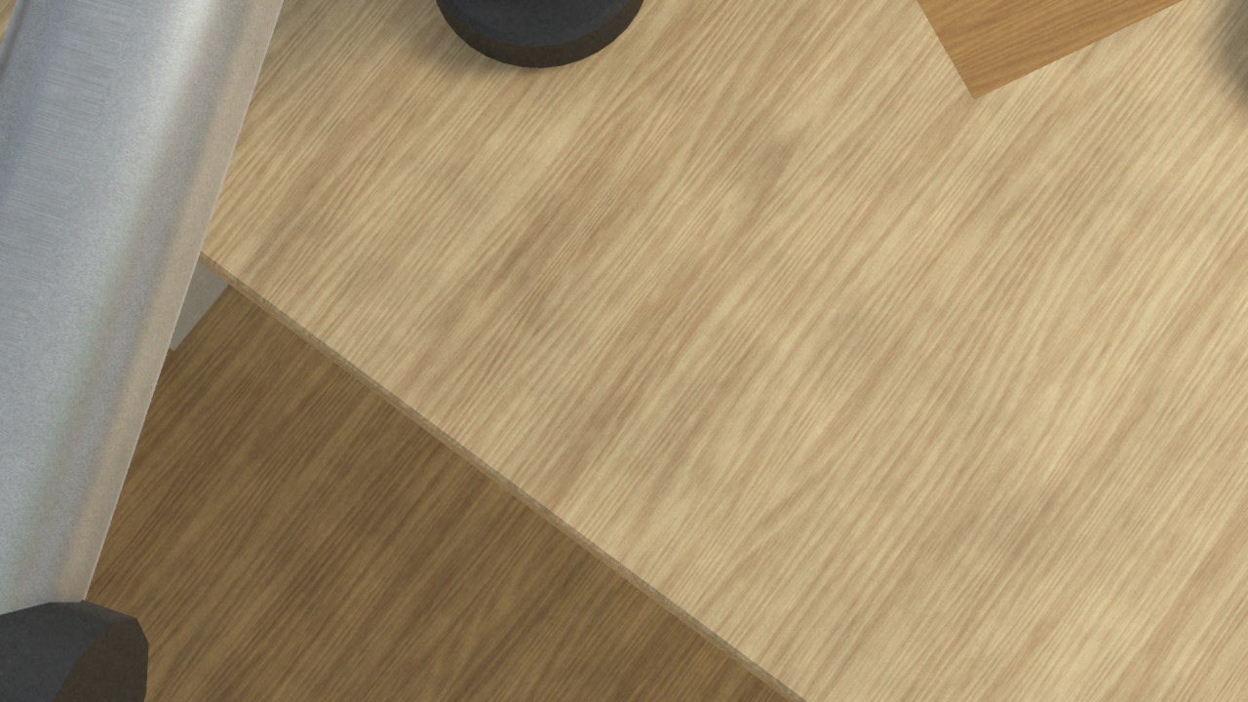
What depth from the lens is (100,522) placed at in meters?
0.551

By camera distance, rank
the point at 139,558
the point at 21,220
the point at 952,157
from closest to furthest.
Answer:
1. the point at 21,220
2. the point at 952,157
3. the point at 139,558

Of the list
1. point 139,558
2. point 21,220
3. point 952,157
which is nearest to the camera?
point 21,220

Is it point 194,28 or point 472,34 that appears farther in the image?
point 472,34

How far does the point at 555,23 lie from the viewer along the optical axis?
103.2 centimetres

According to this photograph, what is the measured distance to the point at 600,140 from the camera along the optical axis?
1.052m

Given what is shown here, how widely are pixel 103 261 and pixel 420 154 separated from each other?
52.5cm

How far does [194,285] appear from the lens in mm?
1633

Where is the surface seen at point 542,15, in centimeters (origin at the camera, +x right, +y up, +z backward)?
(-4.0, 16.6, -103.3)

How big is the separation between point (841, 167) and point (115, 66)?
1.841 ft

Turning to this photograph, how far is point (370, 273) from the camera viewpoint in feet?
3.407

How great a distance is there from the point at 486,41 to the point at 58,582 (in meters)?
0.553

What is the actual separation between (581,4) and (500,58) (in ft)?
0.171

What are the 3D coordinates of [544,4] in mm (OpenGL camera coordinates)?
(-39, 172, -1035)

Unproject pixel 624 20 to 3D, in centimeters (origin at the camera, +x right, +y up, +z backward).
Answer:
(0.0, 16.6, -105.2)

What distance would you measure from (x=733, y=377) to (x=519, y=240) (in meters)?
0.128

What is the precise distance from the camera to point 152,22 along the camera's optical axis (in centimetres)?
54.0

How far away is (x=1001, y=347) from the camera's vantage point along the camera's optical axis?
3.335ft

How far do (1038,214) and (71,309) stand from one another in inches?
24.08

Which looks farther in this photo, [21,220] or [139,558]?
[139,558]

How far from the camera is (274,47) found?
107.2 cm

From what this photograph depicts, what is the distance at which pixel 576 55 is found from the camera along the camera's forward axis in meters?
1.052
